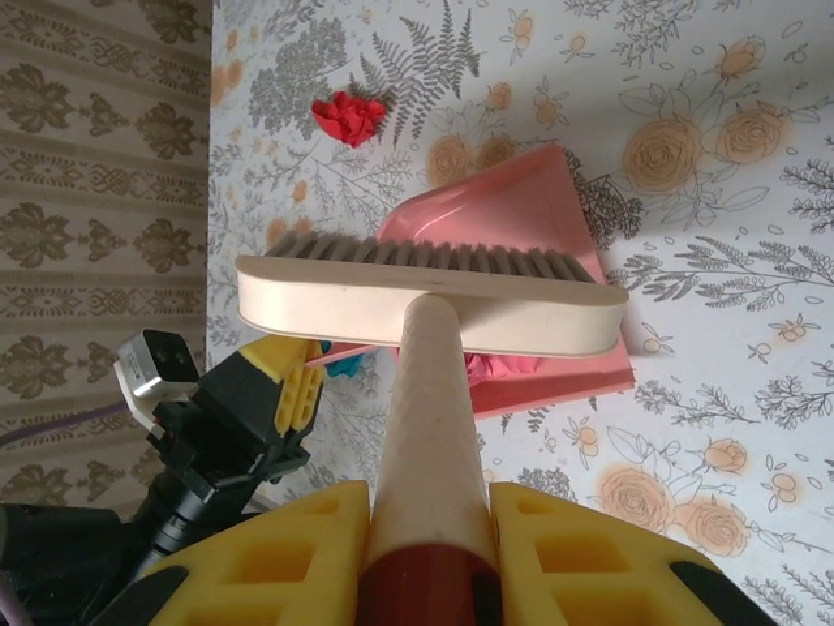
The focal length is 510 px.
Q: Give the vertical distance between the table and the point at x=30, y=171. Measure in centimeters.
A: 15.6
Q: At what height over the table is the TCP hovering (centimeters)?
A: 22.5
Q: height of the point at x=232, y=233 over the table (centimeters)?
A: 0.0
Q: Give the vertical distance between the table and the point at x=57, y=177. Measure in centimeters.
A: 13.3
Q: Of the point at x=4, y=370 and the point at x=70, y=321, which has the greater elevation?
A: point at x=4, y=370
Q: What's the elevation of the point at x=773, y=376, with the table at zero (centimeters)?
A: 0.0
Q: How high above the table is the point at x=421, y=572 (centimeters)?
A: 24.3
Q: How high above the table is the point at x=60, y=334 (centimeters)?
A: 13.0
